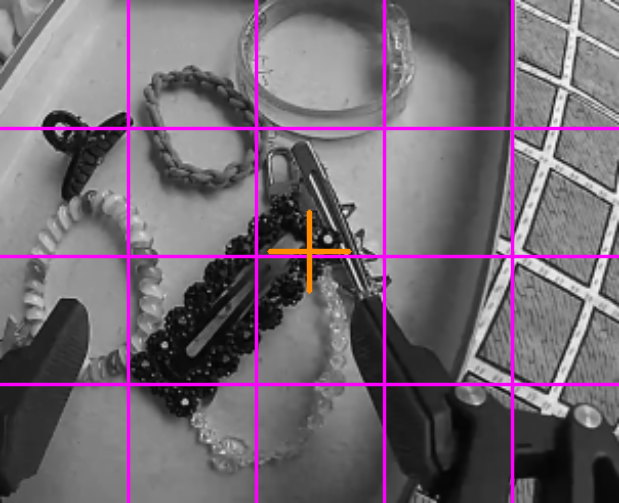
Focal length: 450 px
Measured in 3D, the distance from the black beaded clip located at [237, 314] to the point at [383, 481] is 74 millimeters.
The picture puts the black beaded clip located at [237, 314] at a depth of 139 millimeters.
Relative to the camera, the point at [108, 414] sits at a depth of 143 millimeters.
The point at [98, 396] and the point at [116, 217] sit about 68 millimeters from each other.
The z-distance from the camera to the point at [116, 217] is 154 millimeters.
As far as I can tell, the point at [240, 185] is 164 millimeters from the camera.
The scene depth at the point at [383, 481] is 132 millimeters.
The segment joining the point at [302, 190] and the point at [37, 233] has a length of 115 millimeters.
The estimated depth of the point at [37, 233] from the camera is 166 millimeters.
